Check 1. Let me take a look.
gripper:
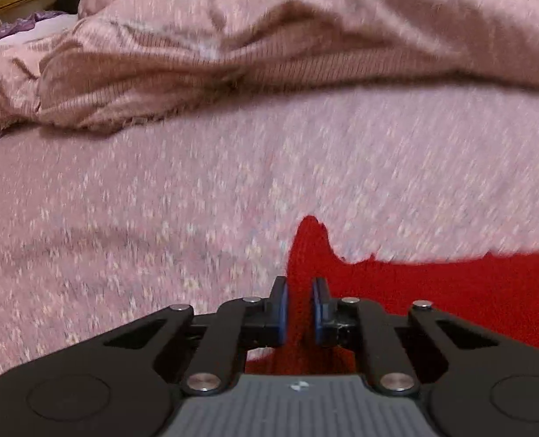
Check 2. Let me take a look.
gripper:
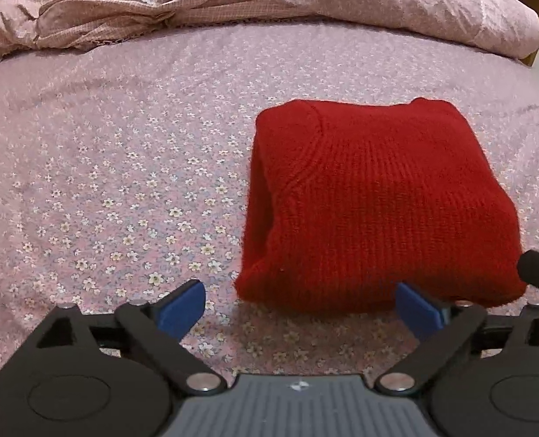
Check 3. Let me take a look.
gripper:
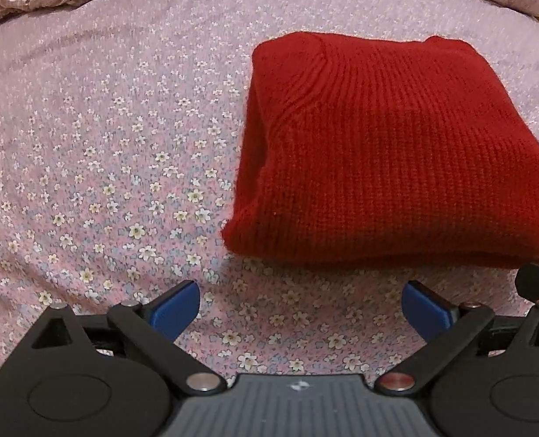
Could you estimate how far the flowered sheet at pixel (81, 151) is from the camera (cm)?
Approx. 25.4 cm

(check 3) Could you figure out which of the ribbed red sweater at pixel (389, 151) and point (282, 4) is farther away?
Point (282, 4)

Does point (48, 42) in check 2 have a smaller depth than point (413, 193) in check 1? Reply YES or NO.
NO

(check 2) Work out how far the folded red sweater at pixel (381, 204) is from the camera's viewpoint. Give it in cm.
Approx. 20.0 cm

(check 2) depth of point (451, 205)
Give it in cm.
Approx. 19.4 cm

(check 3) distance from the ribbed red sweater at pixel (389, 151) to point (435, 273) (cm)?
Approx. 10.7 cm

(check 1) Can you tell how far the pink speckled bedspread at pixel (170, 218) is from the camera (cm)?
Approx. 25.8 cm

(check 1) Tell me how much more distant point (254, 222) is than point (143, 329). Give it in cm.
Approx. 15.9 cm

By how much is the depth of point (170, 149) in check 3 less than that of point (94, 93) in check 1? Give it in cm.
11.5 cm

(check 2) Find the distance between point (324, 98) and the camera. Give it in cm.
Approx. 42.7 cm

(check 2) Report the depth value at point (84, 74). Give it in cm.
Approx. 47.5 cm

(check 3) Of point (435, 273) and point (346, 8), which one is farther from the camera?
Point (346, 8)

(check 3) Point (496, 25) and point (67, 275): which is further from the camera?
Point (496, 25)

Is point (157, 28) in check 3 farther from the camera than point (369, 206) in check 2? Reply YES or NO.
YES

